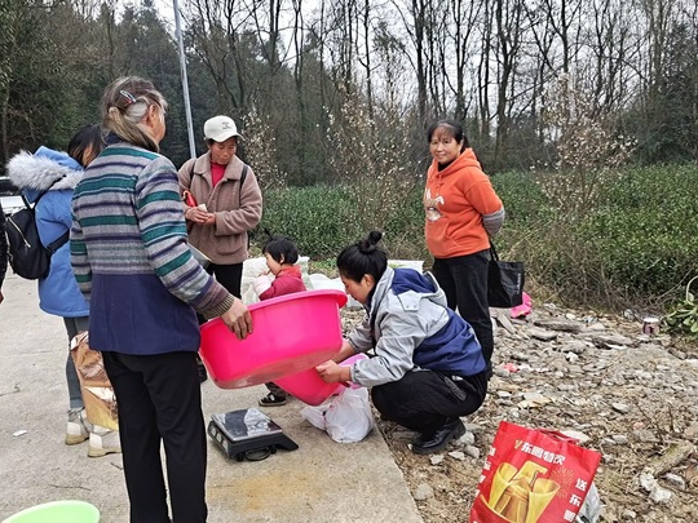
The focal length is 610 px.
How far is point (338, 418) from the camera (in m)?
3.143
